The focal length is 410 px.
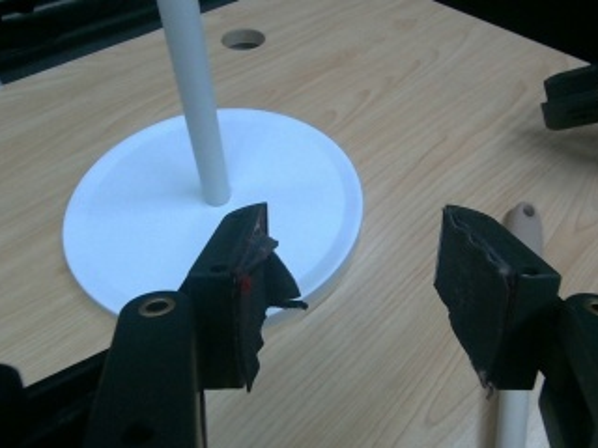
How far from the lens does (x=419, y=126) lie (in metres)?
0.367

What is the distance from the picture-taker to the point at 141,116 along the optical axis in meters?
0.378

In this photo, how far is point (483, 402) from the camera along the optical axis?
21.7 centimetres

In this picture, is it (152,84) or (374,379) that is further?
(152,84)

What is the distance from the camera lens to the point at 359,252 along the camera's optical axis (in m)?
0.281

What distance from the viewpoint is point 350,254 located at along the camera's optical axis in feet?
0.888

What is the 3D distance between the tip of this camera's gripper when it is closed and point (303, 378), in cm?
14.1

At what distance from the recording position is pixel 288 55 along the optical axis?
44.6cm

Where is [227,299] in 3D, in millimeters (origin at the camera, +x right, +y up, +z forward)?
(-13, -14, 75)

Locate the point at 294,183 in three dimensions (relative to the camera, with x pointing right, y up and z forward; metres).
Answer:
(-0.003, 0.030, 0.308)

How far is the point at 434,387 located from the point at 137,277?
19.1cm

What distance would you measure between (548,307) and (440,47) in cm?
45.7

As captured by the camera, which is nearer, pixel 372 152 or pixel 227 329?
pixel 227 329

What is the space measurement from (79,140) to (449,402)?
0.349 m

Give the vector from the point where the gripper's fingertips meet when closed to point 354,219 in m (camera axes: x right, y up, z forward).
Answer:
(0.024, 0.011, 0.171)

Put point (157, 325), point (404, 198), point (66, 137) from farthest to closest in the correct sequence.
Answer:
point (66, 137)
point (404, 198)
point (157, 325)

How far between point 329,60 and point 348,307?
294 millimetres

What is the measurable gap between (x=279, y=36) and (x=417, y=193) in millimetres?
275

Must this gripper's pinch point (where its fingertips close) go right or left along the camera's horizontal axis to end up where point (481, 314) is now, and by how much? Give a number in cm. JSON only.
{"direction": "right", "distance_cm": 2.3}

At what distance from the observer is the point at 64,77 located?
418 mm

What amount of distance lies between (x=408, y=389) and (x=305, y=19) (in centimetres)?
44.4

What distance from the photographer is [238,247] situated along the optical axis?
85mm

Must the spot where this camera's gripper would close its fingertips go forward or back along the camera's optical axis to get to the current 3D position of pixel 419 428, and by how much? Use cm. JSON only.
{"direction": "forward", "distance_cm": 9.7}

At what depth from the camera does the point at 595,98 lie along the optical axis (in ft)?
0.945

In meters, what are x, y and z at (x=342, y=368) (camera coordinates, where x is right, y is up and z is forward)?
(0.025, -0.083, 0.231)

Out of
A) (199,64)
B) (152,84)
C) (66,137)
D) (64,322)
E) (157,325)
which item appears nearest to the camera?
(157,325)
